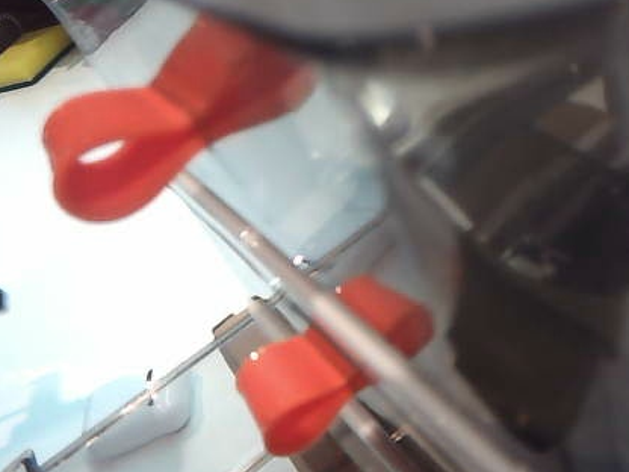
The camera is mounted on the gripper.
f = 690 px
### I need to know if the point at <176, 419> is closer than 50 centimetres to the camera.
Yes.

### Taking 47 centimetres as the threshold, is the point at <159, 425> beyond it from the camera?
No.

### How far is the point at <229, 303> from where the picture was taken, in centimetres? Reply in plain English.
The estimated depth of the point at <229, 303> from the camera is 41.6 centimetres.

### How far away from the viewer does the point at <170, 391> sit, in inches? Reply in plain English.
From the lens, the point at <170, 391> is about 14.1 inches away.

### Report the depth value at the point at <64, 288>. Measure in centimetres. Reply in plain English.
The distance from the camera to the point at <64, 288> is 50.1 centimetres.

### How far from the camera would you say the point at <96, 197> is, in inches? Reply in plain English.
The camera sees the point at <96, 197> at a depth of 3.2 inches.

